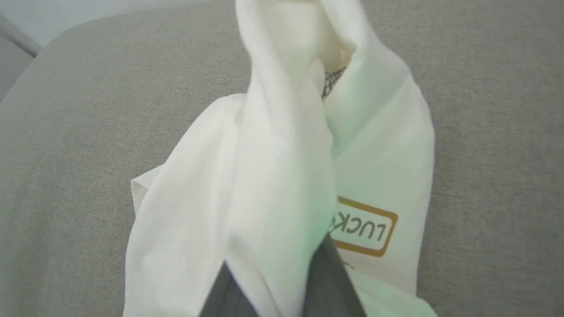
Looking at the surface at (166, 229) and the surface at (403, 34), the one further back is the surface at (403, 34).
Looking at the surface at (433, 249) and the surface at (510, 49), the one further back is the surface at (510, 49).
Looking at the surface at (104, 145) and the surface at (58, 304), the one further back is the surface at (104, 145).
